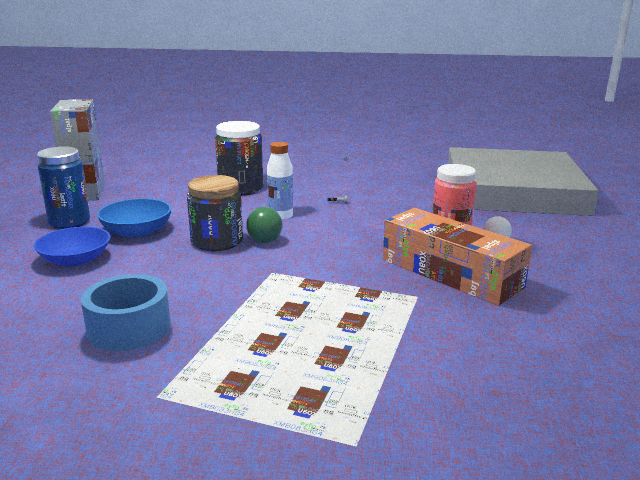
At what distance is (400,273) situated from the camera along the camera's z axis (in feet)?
2.898

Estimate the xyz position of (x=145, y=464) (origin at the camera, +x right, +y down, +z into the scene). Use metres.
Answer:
(-0.153, 0.196, 0.541)

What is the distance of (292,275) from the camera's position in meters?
0.875

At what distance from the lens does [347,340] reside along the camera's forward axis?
0.723m

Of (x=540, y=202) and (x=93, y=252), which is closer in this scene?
(x=93, y=252)

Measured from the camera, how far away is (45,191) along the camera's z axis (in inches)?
39.25

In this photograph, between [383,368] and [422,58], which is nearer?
[383,368]

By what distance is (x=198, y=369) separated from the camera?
0.669 metres

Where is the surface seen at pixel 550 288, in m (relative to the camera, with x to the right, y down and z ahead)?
(0.315, 0.066, 0.845)

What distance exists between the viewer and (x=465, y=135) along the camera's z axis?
5.314 feet

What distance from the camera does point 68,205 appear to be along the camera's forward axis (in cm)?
100.5

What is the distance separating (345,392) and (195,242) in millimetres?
410

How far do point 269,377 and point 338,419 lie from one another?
0.097 meters

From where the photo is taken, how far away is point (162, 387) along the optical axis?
0.640 metres

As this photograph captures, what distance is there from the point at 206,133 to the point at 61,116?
1.852 ft

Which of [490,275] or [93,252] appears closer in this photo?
[490,275]

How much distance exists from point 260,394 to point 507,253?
370 millimetres
